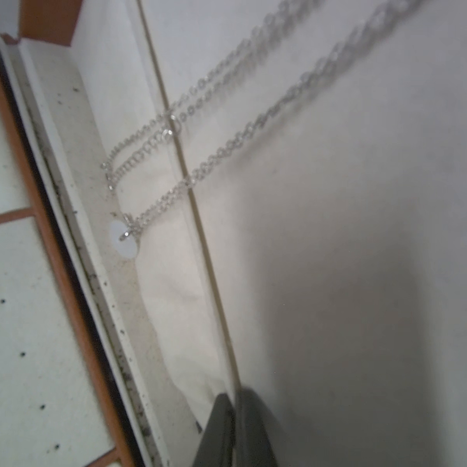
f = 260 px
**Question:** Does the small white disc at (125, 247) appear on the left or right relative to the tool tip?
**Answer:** Left

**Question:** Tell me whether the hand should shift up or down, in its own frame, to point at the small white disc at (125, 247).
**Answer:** Up

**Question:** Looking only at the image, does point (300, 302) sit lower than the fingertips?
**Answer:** No

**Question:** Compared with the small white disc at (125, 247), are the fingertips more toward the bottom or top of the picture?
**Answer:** Bottom

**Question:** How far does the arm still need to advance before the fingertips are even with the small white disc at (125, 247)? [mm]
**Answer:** 37 millimeters

